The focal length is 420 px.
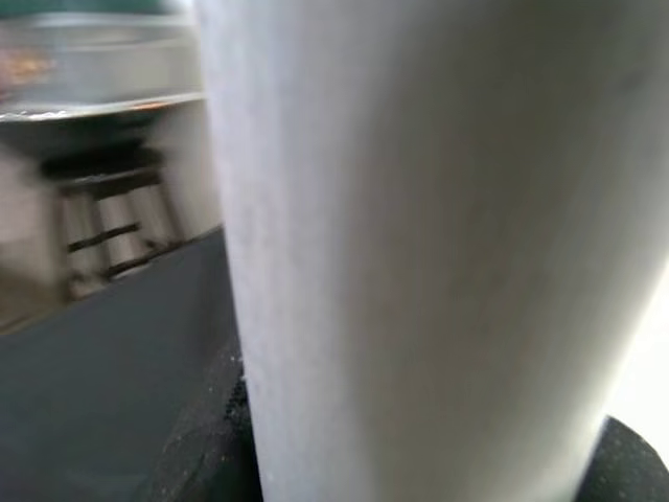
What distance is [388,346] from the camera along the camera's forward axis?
2.01 inches

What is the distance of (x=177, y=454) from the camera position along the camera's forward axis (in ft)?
0.202

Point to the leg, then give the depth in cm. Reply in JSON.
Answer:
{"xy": [418, 209], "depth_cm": 4.4}

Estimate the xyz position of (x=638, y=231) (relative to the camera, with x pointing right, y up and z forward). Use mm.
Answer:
(36, 2, 50)

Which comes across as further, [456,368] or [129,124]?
[129,124]

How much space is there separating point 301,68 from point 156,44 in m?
0.933

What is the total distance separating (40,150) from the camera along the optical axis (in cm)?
81.6

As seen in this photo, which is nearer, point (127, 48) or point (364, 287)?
point (364, 287)

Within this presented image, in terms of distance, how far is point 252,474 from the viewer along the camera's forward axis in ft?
0.213

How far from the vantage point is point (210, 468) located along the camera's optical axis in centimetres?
6.1

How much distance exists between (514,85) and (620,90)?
11mm

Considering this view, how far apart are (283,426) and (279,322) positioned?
1.7cm

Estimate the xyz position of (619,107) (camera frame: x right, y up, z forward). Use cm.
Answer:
(2.8, 1.4, 4.1)

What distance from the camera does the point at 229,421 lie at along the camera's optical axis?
0.218ft

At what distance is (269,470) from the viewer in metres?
0.066

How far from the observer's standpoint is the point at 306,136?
0.151 ft

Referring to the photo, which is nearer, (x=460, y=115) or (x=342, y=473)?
(x=460, y=115)
